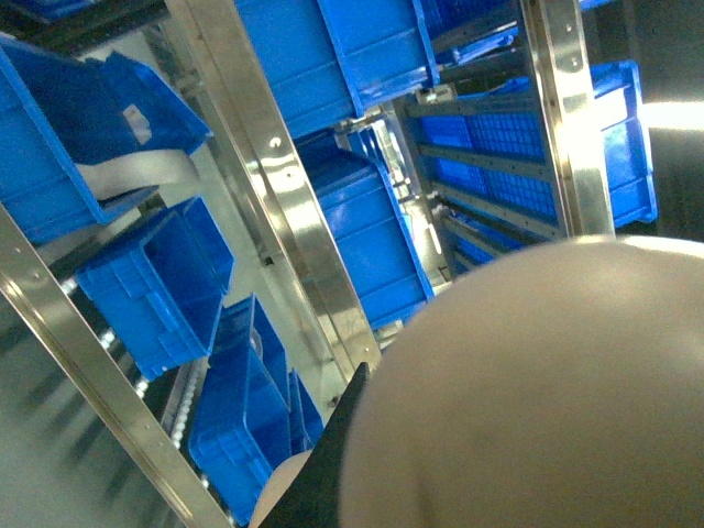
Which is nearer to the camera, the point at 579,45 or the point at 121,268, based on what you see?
the point at 579,45

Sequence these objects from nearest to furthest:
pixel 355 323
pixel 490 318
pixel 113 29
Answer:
pixel 490 318
pixel 355 323
pixel 113 29

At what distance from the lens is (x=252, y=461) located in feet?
3.786

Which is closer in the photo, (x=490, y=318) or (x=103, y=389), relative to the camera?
(x=490, y=318)

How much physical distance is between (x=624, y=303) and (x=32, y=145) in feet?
3.179

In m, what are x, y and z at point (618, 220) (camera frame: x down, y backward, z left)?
(-0.147, -1.066, -0.621)

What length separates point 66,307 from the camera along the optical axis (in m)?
0.875

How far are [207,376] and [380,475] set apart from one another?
1.446m

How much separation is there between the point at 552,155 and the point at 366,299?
18.81 inches

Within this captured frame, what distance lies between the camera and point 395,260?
3.054 feet

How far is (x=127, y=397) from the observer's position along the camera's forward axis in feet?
3.180

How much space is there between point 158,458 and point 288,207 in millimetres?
692

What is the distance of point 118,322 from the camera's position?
1.002 m

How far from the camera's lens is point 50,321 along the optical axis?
877 millimetres

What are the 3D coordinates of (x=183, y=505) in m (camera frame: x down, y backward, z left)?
(0.564, -1.102, 0.451)

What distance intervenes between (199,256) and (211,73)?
2.485ft

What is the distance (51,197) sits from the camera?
0.807 metres

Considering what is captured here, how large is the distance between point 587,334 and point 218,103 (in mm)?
784

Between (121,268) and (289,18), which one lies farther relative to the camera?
(121,268)

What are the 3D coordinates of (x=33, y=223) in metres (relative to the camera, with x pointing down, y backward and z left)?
(-0.108, -0.820, 0.619)

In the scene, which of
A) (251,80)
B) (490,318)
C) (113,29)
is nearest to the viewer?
(490,318)

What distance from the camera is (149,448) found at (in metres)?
1.025

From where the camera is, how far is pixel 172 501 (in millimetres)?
1087
